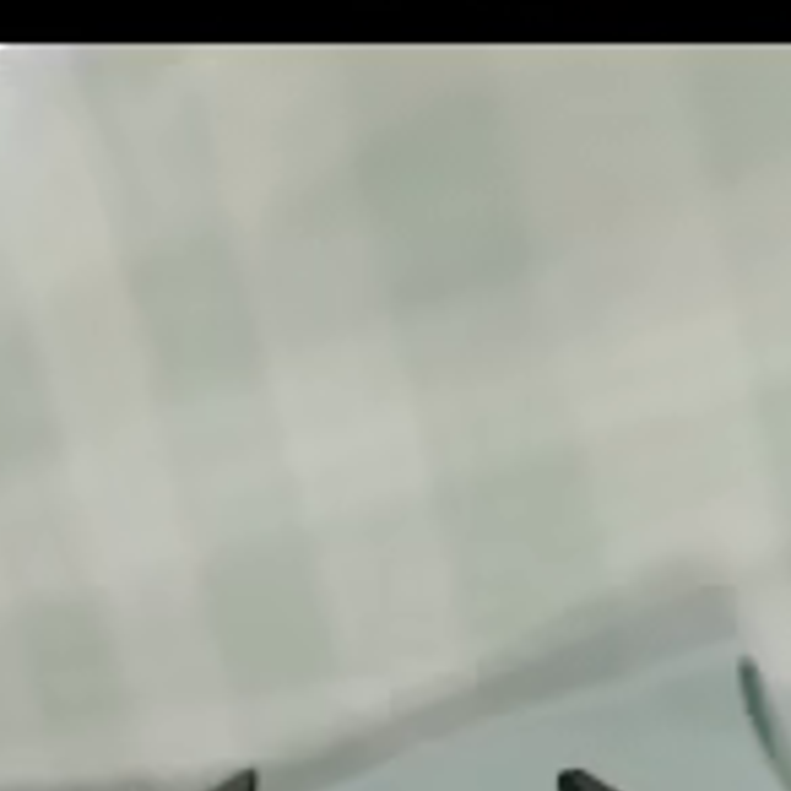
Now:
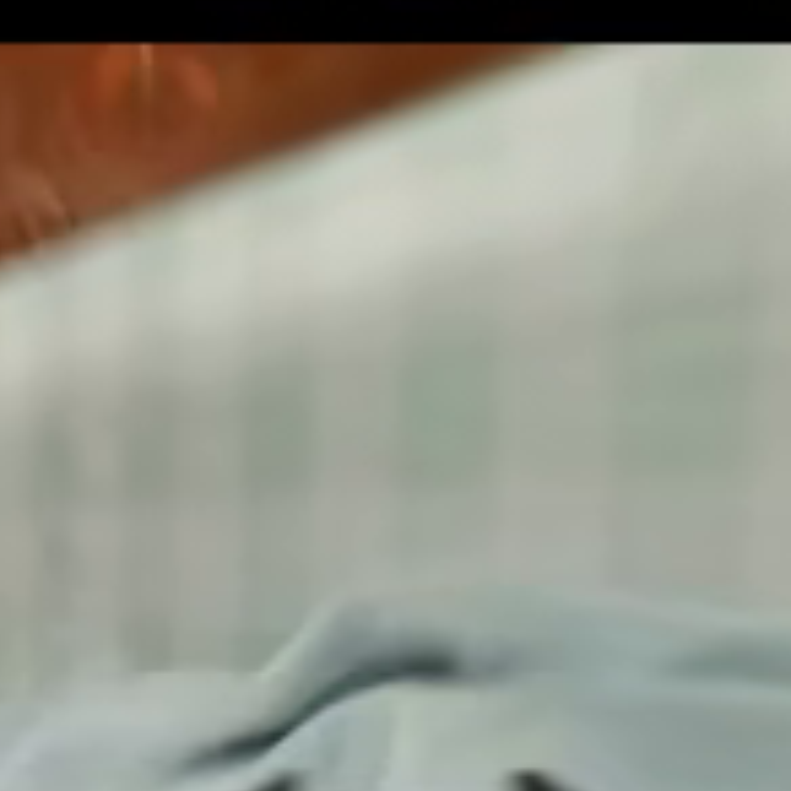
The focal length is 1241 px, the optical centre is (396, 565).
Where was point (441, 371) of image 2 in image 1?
out of view
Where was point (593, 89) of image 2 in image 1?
out of view
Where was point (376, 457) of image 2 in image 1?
out of view
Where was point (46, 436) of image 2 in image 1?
out of view
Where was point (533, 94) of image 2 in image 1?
out of view
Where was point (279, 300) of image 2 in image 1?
out of view
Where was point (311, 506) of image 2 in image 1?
out of view
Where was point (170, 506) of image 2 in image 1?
out of view
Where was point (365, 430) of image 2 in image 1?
out of view
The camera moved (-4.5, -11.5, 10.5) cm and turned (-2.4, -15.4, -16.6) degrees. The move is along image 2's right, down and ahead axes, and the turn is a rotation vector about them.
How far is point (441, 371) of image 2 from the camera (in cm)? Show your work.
Match in image 1: out of view, so can't triangulate
Estimated depth ≈ 34.4 cm
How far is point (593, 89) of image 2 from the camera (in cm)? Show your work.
Match in image 1: out of view, so can't triangulate
Estimated depth ≈ 30.5 cm
